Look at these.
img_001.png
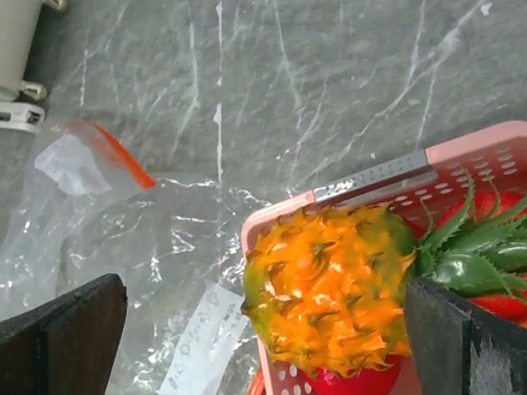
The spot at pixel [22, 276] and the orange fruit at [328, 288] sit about 21.6 inches from each other.
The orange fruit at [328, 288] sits 9.1 inches from the camera.
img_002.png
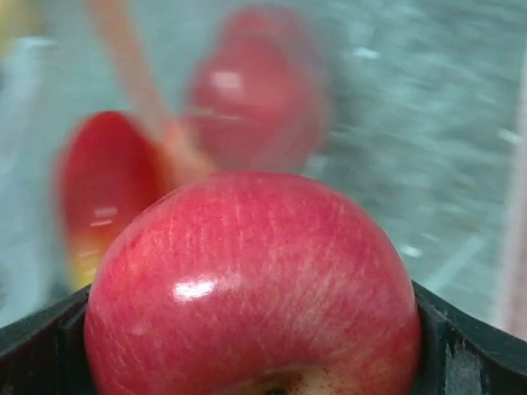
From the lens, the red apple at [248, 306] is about 3.5 inches away.
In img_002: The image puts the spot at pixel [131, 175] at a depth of 9.8 inches.
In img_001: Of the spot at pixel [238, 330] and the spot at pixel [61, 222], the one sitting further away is the spot at pixel [61, 222].
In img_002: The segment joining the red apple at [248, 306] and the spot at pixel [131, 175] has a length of 6.9 inches.
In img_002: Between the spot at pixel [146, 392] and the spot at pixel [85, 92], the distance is 15.5 inches.
